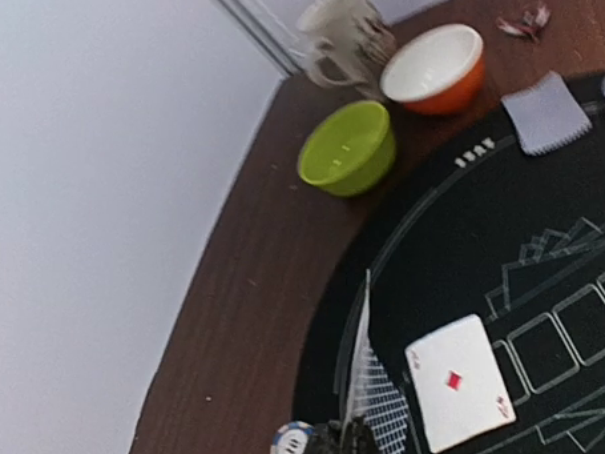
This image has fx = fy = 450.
<question>How far off is point (x=438, y=437) from whoever took this picture? No need to be exact.</question>
<answer>26 cm</answer>
<question>What's the straight distance from point (x=146, y=306) over to point (x=513, y=136)? No need to be exact.</question>
<answer>49 cm</answer>
<question>Figure out whether point (x=440, y=0) or point (x=577, y=160) is nearer the camera.</question>
<answer>point (x=577, y=160)</answer>
<question>camera to point (x=146, y=306) distance pls
No need to be exact.</question>
<answer>57 cm</answer>
<question>How far is it from point (x=577, y=160) over to point (x=438, y=437)? No need to be exact.</question>
<answer>24 cm</answer>
